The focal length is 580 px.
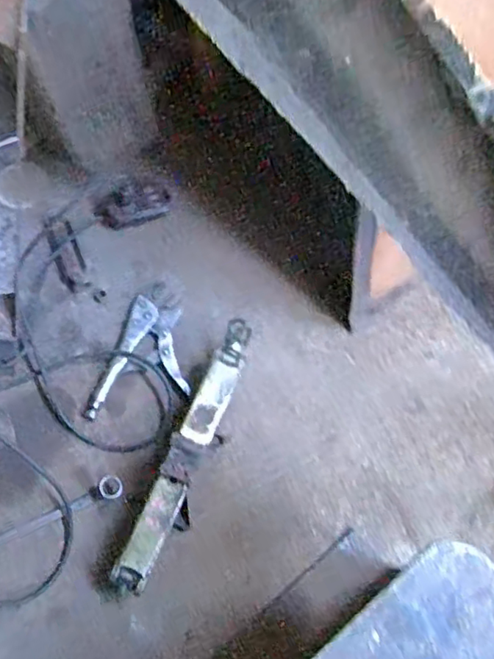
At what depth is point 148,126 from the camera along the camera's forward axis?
0.780 m

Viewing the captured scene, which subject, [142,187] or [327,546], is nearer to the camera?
[327,546]

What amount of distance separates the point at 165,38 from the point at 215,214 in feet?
0.725

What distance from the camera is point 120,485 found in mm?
680

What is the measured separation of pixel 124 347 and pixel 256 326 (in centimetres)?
18.1

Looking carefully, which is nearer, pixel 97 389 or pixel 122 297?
pixel 97 389

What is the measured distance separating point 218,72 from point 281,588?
2.074ft

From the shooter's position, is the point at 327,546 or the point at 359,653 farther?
the point at 327,546

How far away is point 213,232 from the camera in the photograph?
0.840 metres

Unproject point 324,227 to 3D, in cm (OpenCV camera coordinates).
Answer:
(8.9, -12.7, 83.4)

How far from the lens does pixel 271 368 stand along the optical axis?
31.29 inches

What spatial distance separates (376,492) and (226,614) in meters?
0.248

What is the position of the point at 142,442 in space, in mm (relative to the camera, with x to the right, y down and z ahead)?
(-141, 149, 724)

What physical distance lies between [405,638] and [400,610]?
0.022 m

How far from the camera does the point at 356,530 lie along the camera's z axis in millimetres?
744

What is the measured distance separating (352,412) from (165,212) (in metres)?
0.374

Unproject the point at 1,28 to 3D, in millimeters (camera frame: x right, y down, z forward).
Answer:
(-256, -301, 594)

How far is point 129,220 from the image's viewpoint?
825mm

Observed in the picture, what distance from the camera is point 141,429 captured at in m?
0.731

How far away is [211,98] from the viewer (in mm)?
772

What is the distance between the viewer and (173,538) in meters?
0.706

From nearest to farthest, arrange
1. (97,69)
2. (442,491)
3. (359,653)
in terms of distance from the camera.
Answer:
(359,653), (97,69), (442,491)

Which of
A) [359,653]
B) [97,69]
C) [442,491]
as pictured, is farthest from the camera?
[442,491]
